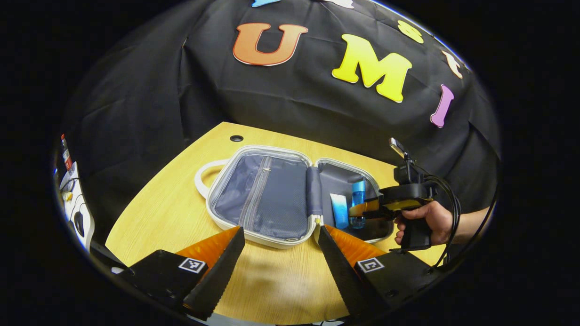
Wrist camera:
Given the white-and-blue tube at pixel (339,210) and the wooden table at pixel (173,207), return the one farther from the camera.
white-and-blue tube
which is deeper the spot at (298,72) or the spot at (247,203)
spot at (298,72)
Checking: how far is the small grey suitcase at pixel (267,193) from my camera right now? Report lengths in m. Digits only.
0.319
